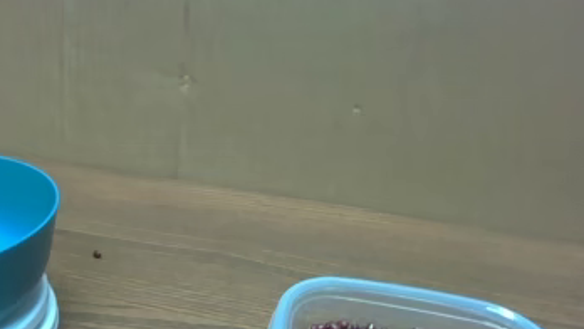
Where along the depth axis is the spot at column 190, row 108, counting from the camera? I need it in mm. Roughly is fine. Return JSON.
=> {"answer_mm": 610}
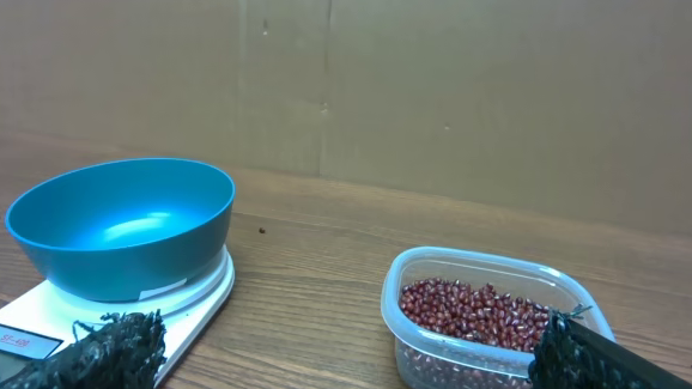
Where along the depth axis is the spot at column 450, row 14, counting from the camera? I need it in mm. Roughly is fine. Return JSON.
=> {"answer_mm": 517}
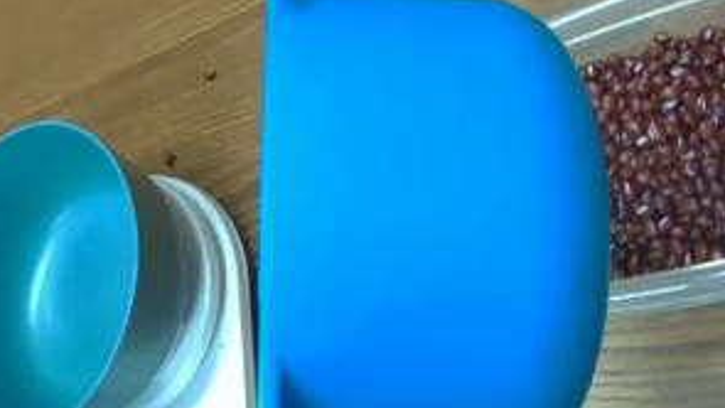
Where along the depth axis is the spot at column 539, row 347, counting from the camera? I need it in mm. Roughly is fine. Return JSON.
=> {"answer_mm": 97}
